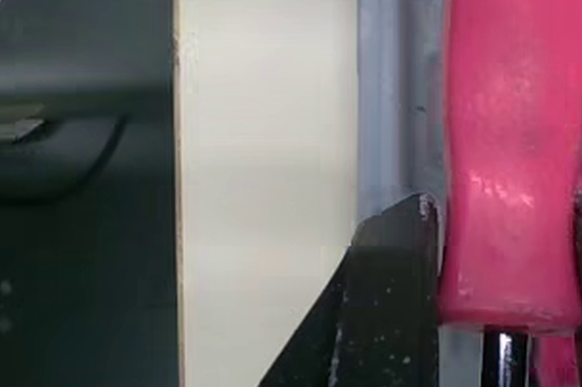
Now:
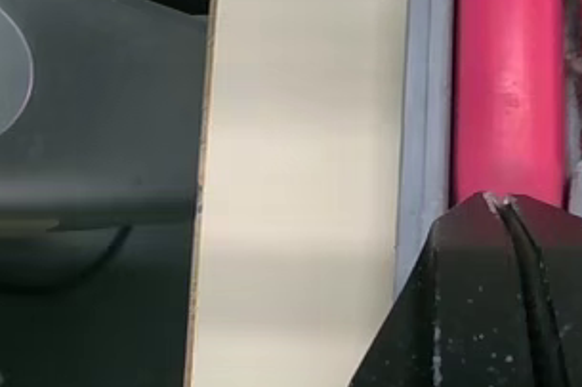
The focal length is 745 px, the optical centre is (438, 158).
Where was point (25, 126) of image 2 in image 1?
[4, 12]
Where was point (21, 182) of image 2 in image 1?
[7, 66]
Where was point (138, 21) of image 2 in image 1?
out of view
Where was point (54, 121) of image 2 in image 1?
[32, 6]
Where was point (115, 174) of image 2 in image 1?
[97, 58]
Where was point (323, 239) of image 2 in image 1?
[294, 83]
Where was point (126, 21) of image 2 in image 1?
out of view
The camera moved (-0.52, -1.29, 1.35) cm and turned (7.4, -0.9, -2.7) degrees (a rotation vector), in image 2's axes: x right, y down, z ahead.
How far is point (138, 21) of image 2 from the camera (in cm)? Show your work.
Same point in image 1: out of view, so can't triangulate
Depth by eye ≈ 27.9 cm
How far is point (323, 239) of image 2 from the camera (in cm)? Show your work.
Same point in image 1: (294, 83)
Lens distortion: small
Without the rotation = (294, 83) rotated by (-7.4, 0.9, 2.7) degrees = (308, 173)
Parallax in y = 173 - 239 = -66 px
Pixels from centre = 173 - 158 = 15 px
Depth = (focal length * move down - pixels from centre * move ahead) / parallax = (745 * (-1.29) - 15 * 1.35) / (-66) = (-961.05 - 20.25) / (-66) = -981.3 / (-66) = 14.9 cm
